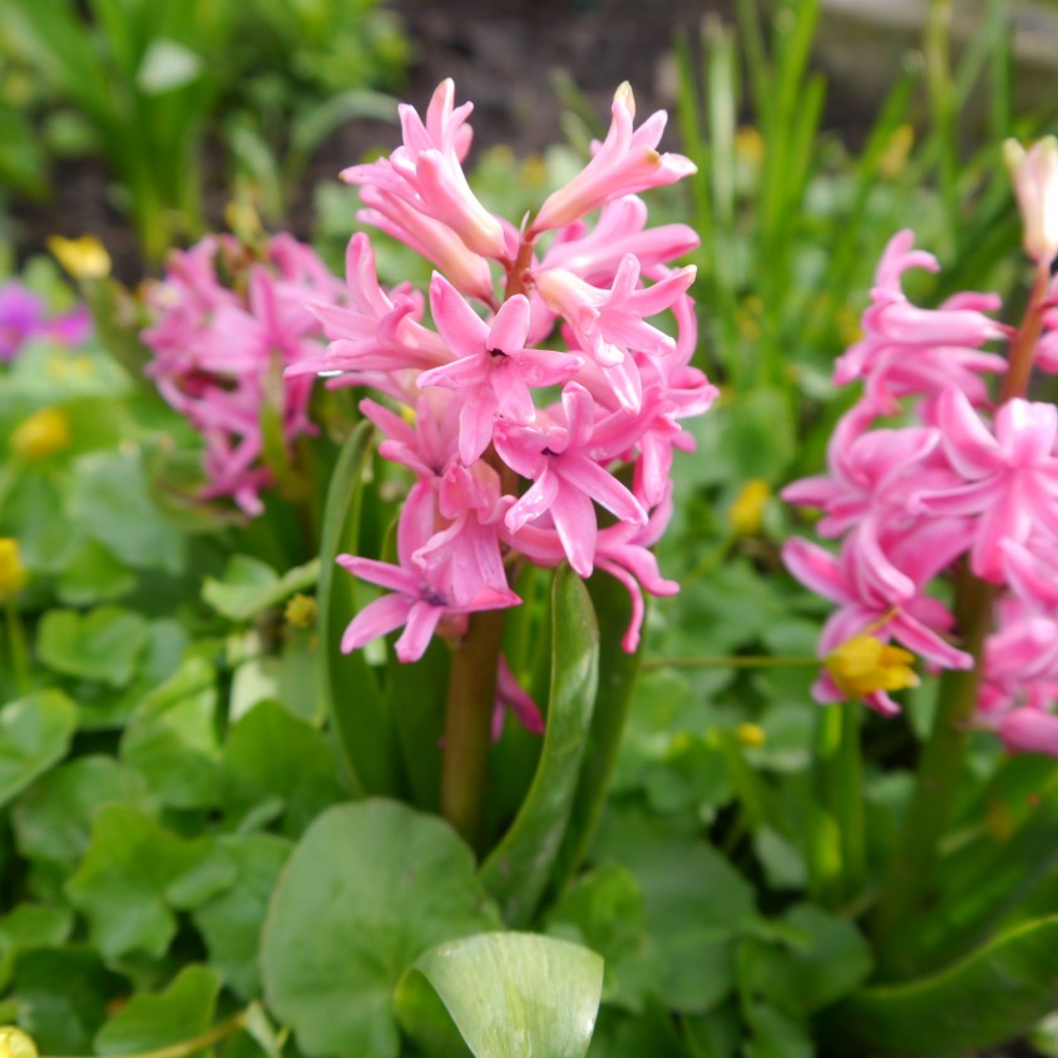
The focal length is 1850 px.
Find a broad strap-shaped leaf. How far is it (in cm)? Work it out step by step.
Location: (334, 617)
Endpoints: (355, 426), (367, 794)
Size in pixels = sqrt((367 - 355)^2 + (794 - 426)^2) = 368 px
Physical size: about 7.5 cm
Depth = focal length * physical size / size in pixels = 1850 * 7.5 / 368 = 37.7 cm
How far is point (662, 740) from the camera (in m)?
0.450
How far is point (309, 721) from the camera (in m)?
0.431
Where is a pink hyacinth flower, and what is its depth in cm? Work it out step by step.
Location: (564, 479)
Endpoints: (544, 426), (592, 573)
Size in pixels = sqrt((592 - 544)^2 + (573 - 426)^2) = 155 px
Physical size: about 2.6 cm
Depth = focal length * physical size / size in pixels = 1850 * 2.6 / 155 = 31.0 cm
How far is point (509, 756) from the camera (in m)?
0.393
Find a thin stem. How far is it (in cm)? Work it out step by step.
Location: (937, 774)
Endpoints: (888, 960), (985, 584)
Size in pixels = sqrt((985 - 888)^2 + (960 - 584)^2) = 388 px
Physical size: about 8.5 cm
Depth = focal length * physical size / size in pixels = 1850 * 8.5 / 388 = 40.5 cm
